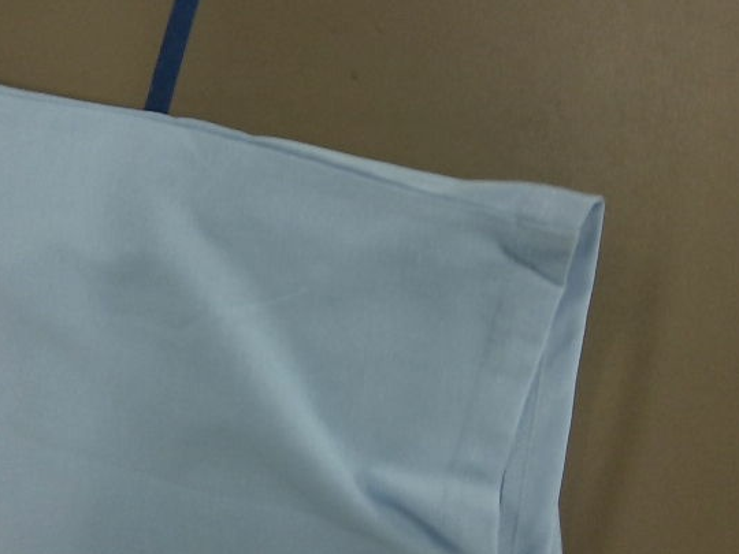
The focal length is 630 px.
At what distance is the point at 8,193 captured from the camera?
25.5cm

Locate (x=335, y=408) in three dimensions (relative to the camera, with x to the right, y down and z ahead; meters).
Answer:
(-0.013, 0.050, 0.241)

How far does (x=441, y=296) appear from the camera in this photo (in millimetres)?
240

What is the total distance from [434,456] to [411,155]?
115 mm

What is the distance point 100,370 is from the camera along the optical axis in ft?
0.816

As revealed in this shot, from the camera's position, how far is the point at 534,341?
0.777ft

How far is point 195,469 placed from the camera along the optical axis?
0.803 ft

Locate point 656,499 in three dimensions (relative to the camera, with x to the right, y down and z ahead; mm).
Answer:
(104, 81, 235)

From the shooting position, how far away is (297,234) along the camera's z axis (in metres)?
0.246

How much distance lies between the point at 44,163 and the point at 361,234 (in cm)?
13.5

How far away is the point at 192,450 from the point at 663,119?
219 mm

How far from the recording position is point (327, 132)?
0.249 m

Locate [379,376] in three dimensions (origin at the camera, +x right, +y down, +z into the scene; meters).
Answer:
(0.004, 0.038, 0.241)

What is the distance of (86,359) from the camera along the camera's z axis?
249mm

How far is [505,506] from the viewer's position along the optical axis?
0.768 feet

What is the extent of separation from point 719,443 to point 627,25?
15.9cm

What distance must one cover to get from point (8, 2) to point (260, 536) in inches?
9.61

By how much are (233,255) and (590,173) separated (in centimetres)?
14.0
